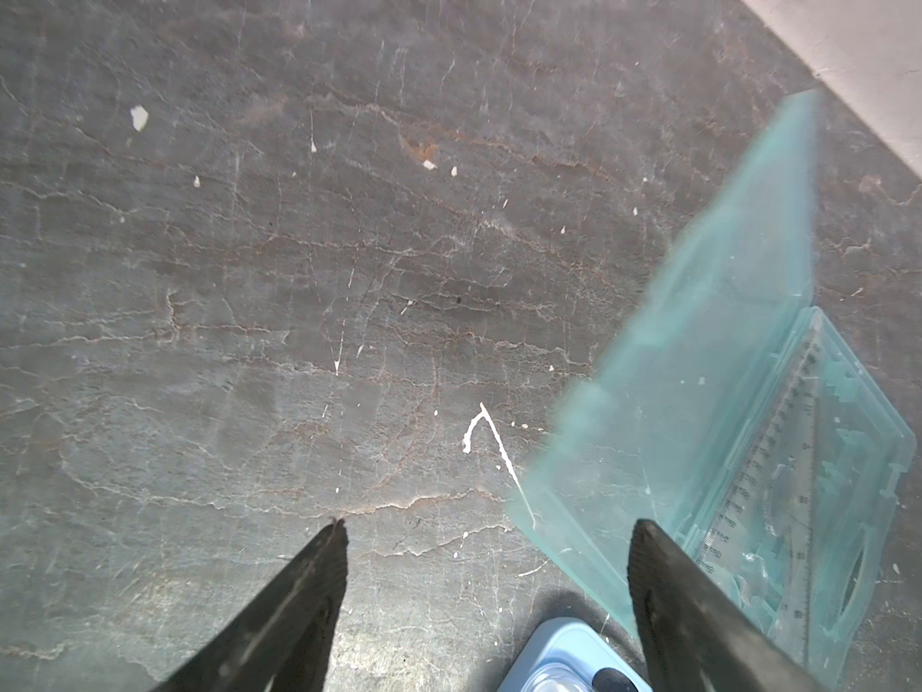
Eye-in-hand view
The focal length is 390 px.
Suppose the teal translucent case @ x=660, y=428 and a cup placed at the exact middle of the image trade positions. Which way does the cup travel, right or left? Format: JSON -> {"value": "right"}
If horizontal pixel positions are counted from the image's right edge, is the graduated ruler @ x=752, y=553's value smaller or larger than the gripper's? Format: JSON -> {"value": "smaller"}
